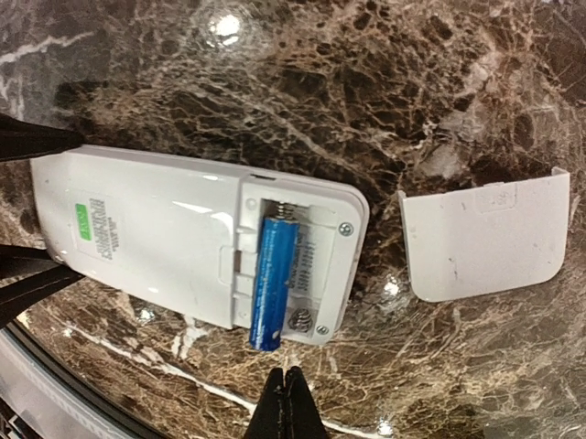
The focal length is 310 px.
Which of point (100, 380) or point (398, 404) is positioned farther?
point (100, 380)

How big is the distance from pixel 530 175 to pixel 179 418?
0.747 ft

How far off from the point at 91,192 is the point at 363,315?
0.109 metres

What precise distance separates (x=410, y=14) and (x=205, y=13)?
0.063m

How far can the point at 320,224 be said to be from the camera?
0.085 m

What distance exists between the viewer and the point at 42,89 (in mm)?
109

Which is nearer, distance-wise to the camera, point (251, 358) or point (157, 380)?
point (251, 358)

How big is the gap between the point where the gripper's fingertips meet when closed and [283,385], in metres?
0.016

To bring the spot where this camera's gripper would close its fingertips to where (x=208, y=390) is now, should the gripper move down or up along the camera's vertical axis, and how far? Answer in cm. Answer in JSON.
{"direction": "down", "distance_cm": 4.1}

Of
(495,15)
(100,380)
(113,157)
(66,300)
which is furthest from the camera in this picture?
(100,380)

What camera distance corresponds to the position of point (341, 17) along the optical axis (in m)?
0.075

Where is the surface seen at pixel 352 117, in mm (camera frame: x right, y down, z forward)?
(19, -30, 86)

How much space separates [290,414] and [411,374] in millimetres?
72

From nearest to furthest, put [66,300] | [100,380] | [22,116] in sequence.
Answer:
[22,116]
[66,300]
[100,380]

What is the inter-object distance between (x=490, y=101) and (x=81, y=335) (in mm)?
244

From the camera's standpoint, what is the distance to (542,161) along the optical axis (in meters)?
0.074

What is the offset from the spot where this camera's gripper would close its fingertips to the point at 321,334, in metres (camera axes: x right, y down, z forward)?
(0.012, -0.015, 0.004)

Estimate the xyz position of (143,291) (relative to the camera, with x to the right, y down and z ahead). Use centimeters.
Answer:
(-5.3, 2.7, 10.7)

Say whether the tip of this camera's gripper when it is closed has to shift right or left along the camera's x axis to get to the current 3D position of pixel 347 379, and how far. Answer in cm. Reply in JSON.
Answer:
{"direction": "right", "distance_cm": 2.7}

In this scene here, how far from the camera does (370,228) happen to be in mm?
96

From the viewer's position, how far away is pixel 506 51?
6.6cm

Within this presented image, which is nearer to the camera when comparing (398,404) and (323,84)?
(323,84)

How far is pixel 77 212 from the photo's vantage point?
0.103 metres

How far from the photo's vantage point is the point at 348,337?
0.113 meters

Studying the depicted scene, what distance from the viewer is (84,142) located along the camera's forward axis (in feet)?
0.368

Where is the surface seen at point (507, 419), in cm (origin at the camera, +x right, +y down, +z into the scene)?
(11.6, 10.3, 11.1)

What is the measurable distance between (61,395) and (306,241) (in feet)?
1.031
